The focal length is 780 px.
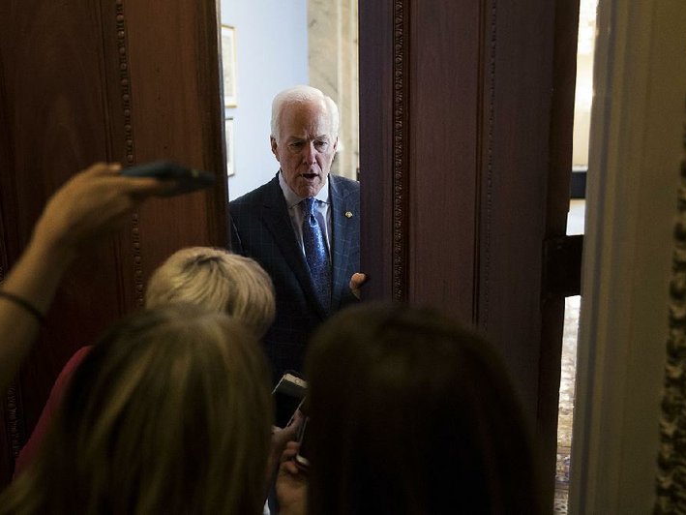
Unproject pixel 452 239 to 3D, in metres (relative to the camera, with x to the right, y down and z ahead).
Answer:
(0.22, -0.04, 1.58)

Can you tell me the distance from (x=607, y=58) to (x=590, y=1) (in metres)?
7.92

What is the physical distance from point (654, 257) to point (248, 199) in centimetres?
147

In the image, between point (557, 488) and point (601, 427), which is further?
point (557, 488)

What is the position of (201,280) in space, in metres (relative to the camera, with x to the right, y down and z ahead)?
(-0.20, 0.03, 1.09)

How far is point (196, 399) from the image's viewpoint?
2.23 ft

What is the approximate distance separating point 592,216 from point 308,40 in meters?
3.72

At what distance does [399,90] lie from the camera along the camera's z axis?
1.58 m

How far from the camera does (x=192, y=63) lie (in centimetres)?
139

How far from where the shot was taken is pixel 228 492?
2.23ft

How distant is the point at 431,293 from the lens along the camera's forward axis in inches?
64.8

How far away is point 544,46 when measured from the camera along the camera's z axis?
1.39 meters

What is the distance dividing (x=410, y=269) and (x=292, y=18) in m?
3.10

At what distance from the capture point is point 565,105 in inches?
55.6

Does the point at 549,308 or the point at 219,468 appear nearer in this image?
the point at 219,468

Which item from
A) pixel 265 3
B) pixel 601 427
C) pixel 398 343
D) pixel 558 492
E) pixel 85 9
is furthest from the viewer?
pixel 265 3

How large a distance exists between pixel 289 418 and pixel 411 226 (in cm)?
51

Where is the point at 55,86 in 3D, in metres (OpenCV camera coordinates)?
(-0.52, -0.31, 1.41)

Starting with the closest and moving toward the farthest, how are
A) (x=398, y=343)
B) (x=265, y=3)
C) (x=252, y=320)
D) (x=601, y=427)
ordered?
(x=398, y=343)
(x=601, y=427)
(x=252, y=320)
(x=265, y=3)

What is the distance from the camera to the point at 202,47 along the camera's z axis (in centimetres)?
138

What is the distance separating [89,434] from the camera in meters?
0.68

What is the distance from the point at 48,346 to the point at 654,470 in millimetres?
1119
